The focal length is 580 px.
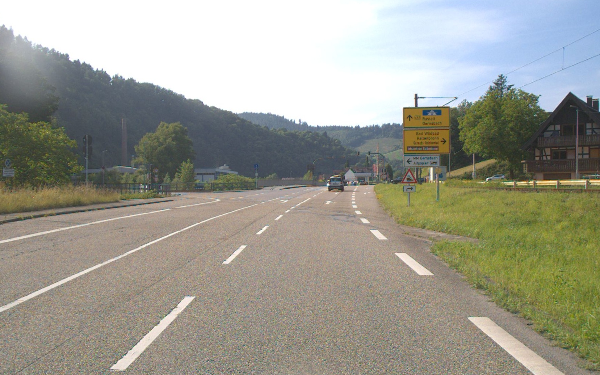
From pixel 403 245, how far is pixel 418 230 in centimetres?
404

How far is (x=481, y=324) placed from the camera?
611cm

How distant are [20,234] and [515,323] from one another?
1196 cm

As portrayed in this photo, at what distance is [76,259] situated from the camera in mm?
10272

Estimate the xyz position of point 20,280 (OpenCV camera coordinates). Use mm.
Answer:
(-3857, 1225, 8170)

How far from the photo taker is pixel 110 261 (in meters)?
10.0

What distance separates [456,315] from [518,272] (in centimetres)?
211

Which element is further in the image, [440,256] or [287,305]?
[440,256]

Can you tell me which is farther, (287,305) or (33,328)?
(287,305)

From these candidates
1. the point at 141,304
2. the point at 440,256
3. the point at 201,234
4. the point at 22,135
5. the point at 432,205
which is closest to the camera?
the point at 141,304

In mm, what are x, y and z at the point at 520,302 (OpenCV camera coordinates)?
(2677, 1338, 7056)

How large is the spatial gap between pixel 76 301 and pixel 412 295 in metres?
4.09

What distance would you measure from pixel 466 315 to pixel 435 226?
12.2 metres

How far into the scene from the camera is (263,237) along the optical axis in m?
14.5

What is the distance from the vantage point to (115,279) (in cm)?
833

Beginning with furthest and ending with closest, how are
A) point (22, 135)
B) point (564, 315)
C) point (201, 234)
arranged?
point (22, 135), point (201, 234), point (564, 315)

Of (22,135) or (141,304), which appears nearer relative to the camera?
(141,304)

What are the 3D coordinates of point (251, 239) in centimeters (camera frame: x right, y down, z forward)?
(-115, 117, 1391)

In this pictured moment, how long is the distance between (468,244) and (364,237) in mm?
4199

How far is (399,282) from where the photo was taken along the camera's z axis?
840 centimetres

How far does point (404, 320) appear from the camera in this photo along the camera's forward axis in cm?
616

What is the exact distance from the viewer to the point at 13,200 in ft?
75.5

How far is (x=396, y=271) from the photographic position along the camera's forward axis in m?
9.42
